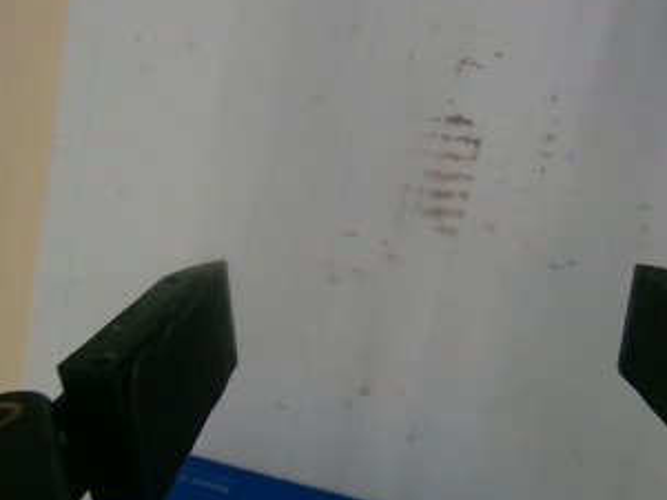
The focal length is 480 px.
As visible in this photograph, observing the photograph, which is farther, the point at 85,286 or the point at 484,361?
the point at 85,286

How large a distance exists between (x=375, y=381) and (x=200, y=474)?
0.440 ft

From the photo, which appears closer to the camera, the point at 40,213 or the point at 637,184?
the point at 637,184

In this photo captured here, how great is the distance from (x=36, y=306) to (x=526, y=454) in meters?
0.352

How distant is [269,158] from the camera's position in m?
0.314

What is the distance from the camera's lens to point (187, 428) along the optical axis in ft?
0.267

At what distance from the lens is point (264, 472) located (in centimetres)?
33.6

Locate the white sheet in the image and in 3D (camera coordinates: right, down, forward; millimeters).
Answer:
[275, 131], at (-36, -75, 311)

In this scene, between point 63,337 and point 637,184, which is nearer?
point 637,184

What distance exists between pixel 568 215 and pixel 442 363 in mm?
120

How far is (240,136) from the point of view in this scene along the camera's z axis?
0.317m

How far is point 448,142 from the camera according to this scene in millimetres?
287

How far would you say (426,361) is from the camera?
0.303 meters

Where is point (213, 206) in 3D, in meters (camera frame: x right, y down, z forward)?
(-0.078, -0.028, 0.326)

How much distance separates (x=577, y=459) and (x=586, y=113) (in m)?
0.213

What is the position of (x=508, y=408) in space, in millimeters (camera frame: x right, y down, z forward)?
(111, 100, 294)

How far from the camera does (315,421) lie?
0.324m

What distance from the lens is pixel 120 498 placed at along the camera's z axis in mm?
69
